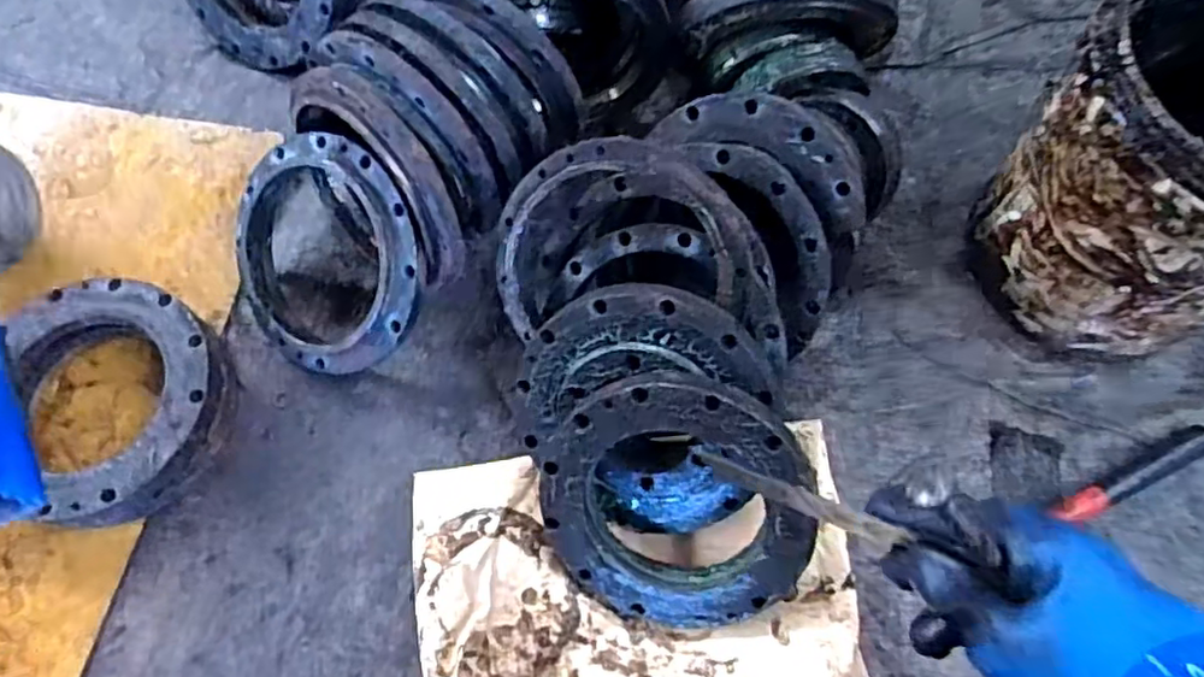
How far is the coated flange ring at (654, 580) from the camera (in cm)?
70.7
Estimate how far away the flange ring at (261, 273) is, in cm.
79.9
